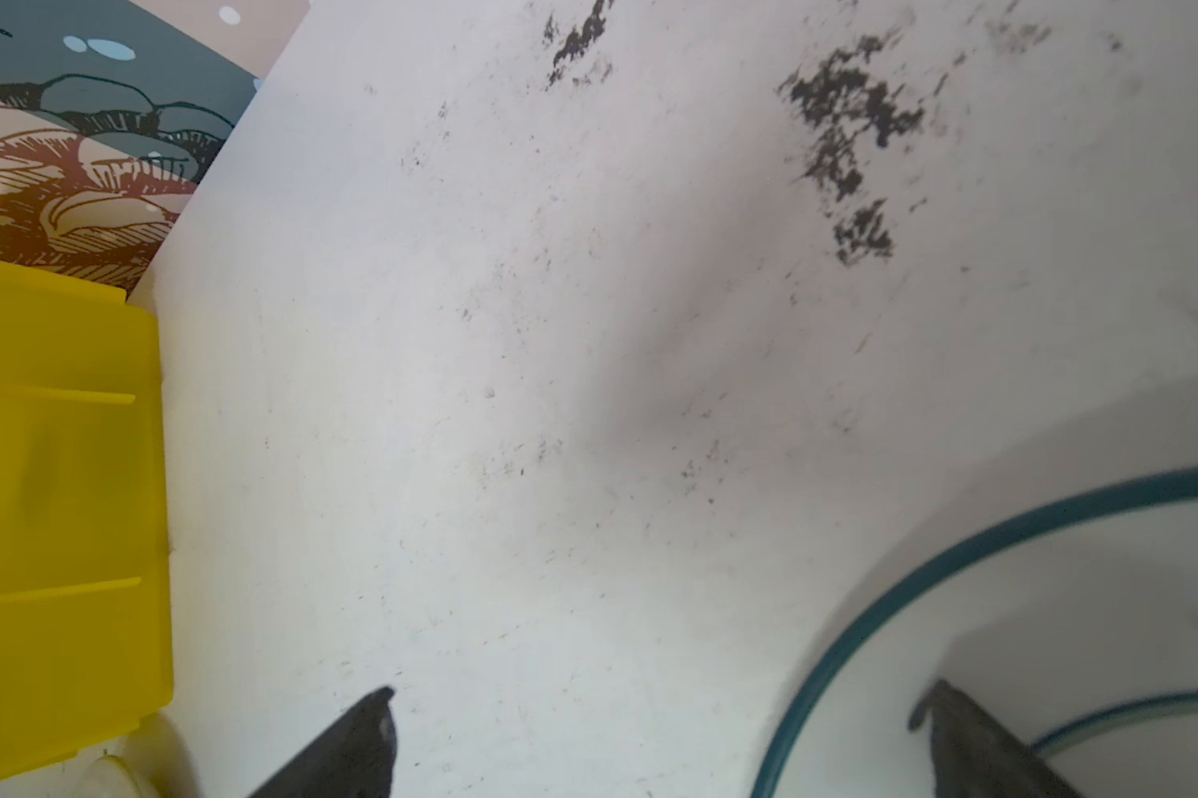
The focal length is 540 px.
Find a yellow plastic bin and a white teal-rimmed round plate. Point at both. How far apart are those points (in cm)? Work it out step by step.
Yellow plastic bin: pixel (33, 547), depth ~ 25.1 cm
White teal-rimmed round plate: pixel (1189, 624), depth ~ 8.4 cm
Gap across the image ~ 37.6 cm
Depth gap = 25.1 - 8.4 = 16.7 cm
Total distance = sqrt(gap across the image**2 + depth gap**2) = sqrt(37.6**2 + 16.7**2) = 41.1 cm
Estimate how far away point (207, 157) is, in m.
0.318
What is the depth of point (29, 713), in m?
0.235
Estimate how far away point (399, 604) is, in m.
0.187
